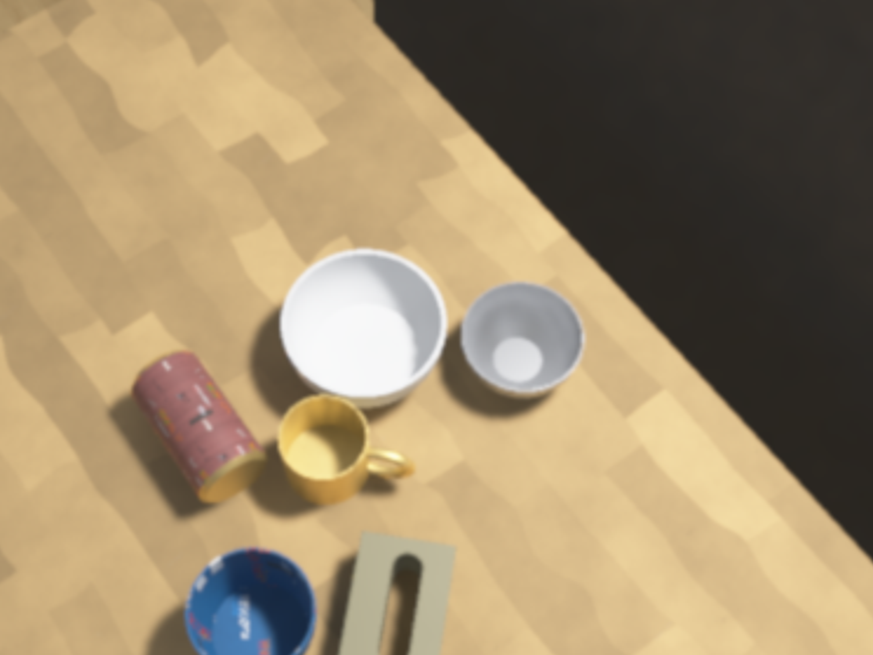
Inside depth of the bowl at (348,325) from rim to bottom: 6 cm
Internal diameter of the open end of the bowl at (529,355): 10 cm
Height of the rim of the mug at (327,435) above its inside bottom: 6 cm
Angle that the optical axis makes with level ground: 63°
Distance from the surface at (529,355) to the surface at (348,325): 17 cm
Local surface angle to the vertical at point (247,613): 90°
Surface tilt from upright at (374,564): 90°
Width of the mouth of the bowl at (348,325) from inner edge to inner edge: 13 cm
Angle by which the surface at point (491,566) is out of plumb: 90°
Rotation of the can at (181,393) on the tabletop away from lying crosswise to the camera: 54°
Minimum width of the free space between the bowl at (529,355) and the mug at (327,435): 10 cm
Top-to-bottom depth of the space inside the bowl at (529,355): 5 cm
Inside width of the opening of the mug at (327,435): 7 cm
